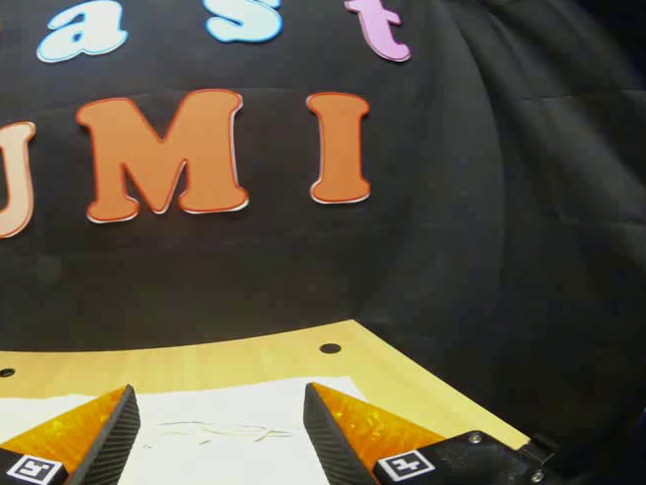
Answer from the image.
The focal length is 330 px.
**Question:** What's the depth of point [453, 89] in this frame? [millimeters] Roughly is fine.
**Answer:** 871

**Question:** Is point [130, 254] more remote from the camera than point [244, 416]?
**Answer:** Yep

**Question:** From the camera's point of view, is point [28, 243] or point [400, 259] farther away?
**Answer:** point [400, 259]

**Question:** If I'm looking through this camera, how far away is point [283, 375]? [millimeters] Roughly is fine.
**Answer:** 623

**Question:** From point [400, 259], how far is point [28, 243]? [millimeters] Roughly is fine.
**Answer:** 991

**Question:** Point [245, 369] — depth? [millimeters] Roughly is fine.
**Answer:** 641

